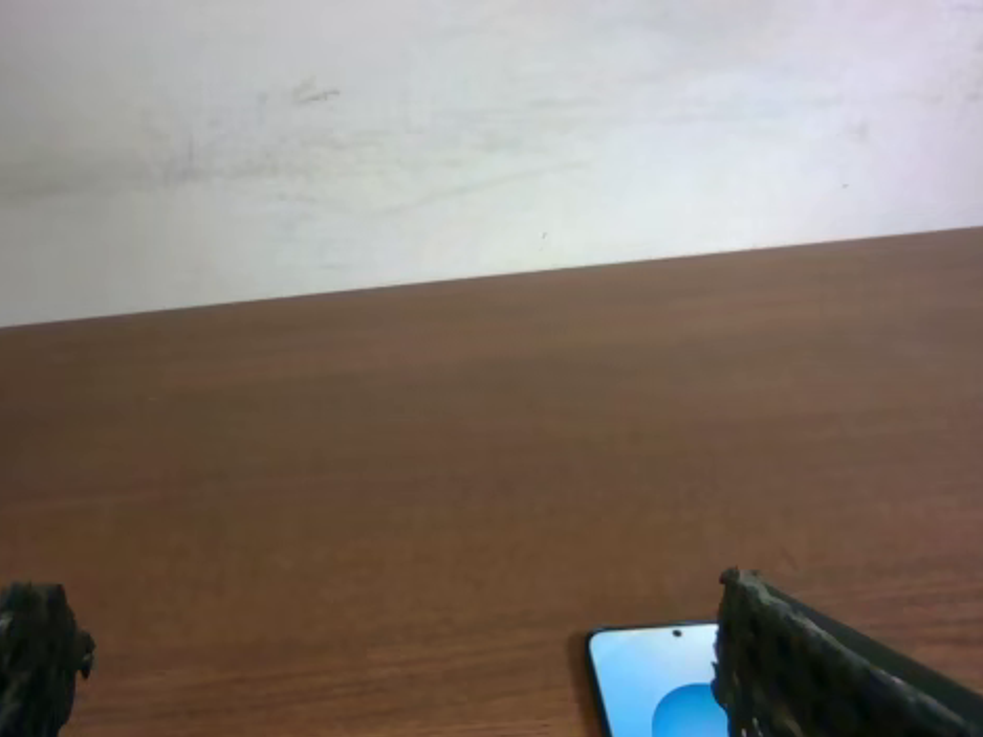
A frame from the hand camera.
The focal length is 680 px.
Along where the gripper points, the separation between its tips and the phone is 11.9 centimetres.
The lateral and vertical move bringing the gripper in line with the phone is 10.0 centimetres to the right and 14.4 centimetres down.
